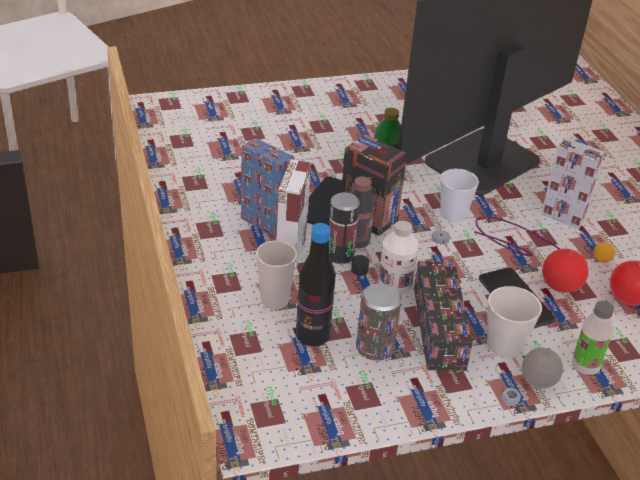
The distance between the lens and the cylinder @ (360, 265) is 5.9 feet.
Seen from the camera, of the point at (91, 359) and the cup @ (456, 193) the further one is the point at (91, 359).
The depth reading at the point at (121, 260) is 10.5 feet.
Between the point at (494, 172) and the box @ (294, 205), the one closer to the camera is the box @ (294, 205).
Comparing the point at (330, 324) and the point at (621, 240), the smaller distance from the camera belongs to the point at (330, 324).
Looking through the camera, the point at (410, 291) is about 5.8 feet away.
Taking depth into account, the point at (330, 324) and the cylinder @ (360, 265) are 0.6 feet apart.
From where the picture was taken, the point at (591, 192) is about 6.3 feet away.
